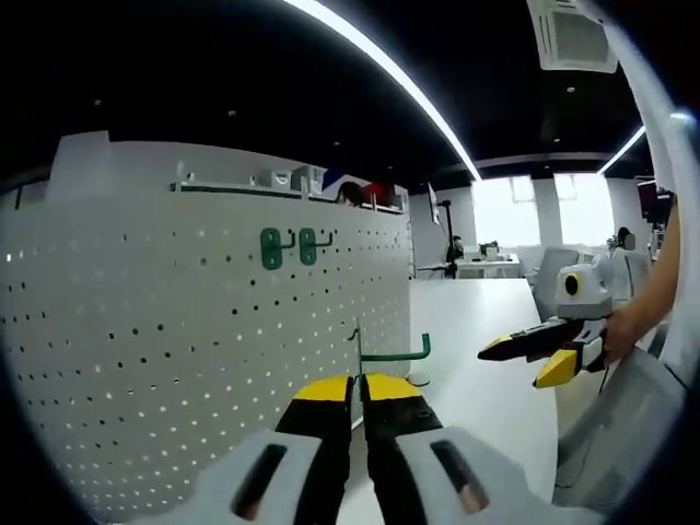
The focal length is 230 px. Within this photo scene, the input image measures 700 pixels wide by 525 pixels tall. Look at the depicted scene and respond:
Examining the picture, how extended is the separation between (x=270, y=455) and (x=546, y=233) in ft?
20.160

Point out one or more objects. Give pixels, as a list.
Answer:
- green hook (397, 357)

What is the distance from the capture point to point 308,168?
2.813 m

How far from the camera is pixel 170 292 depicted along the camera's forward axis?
152mm

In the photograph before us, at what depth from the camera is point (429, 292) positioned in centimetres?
145.7

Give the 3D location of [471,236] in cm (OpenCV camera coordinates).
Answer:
(286.2, -72.3, 500.9)

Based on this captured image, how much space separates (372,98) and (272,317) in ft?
10.063

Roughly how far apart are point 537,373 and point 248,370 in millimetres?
583

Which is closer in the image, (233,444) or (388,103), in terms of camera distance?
(233,444)

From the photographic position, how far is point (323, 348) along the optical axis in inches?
11.53

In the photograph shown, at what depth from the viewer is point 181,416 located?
0.459 feet

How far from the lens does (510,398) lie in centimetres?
32.5

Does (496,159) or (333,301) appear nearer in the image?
(333,301)

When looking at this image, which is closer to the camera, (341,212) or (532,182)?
(341,212)

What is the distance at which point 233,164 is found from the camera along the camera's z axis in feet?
8.054

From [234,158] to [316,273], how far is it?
9.769 feet

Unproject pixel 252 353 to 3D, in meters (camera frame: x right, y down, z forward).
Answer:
(-0.105, 0.090, 0.213)

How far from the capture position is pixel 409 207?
552.9 cm
